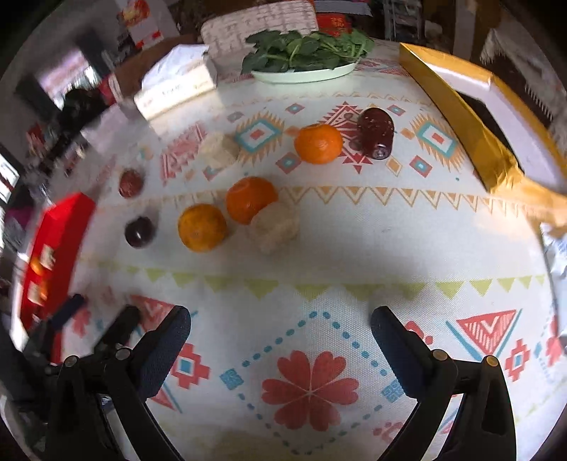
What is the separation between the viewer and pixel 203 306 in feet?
0.45

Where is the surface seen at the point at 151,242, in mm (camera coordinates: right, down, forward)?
(-116, -2, 171)

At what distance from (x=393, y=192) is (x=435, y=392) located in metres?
0.14

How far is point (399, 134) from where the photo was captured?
0.17 meters

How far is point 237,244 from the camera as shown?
0.15 metres

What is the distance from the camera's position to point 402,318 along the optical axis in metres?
0.11

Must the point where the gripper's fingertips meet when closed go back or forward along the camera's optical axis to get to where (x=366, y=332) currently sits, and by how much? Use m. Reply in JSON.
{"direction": "back", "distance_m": 0.018}

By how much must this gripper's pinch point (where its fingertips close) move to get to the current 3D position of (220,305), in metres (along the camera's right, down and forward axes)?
(-0.040, 0.003, 0.006)

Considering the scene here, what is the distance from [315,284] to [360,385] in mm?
68

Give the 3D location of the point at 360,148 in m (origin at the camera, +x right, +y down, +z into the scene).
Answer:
(0.070, -0.084, 0.166)

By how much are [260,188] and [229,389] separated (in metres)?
0.13

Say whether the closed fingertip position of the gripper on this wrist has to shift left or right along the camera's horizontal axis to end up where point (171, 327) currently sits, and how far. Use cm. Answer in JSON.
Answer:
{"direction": "left", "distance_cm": 5.1}

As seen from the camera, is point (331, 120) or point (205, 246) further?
point (331, 120)

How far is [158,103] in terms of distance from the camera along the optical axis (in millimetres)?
269

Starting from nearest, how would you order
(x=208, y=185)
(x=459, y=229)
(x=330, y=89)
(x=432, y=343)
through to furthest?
(x=432, y=343)
(x=459, y=229)
(x=208, y=185)
(x=330, y=89)

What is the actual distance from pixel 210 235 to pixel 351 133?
15.4cm

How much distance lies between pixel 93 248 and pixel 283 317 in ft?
0.79

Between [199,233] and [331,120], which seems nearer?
[199,233]

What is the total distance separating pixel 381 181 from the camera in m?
0.15

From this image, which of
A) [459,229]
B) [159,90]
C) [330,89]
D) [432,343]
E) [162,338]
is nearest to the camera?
[162,338]

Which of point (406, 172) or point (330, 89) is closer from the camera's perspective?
point (406, 172)

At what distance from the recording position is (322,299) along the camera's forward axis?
124mm

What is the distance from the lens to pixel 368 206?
0.467 feet

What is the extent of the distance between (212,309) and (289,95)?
24.9 cm

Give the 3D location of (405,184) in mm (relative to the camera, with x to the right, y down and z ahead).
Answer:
(97, -47, 143)

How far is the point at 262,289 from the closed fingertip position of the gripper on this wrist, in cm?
1.6

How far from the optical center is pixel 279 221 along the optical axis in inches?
4.65
